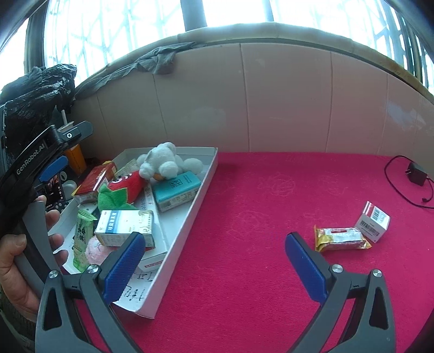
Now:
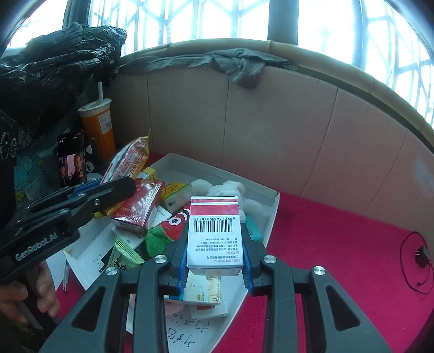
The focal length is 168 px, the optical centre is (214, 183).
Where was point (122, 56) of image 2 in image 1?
[76, 85]
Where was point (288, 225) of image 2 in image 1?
[237, 175]
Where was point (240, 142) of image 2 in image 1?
[177, 121]
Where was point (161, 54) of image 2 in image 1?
[103, 74]
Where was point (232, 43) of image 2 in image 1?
[151, 46]
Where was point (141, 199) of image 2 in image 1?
[96, 177]
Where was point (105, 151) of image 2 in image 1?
[76, 164]
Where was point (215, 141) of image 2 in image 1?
[158, 128]
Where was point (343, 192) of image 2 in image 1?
[290, 133]
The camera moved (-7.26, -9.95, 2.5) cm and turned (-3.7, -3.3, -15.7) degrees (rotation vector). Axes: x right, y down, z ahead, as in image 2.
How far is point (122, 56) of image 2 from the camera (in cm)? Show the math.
In image 1: (76, 85)
Lens distortion: too large to triangulate
Depth: about 29.7 cm
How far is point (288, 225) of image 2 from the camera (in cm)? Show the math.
In image 1: (237, 175)
Lens distortion: too large to triangulate
Depth: about 28.6 cm
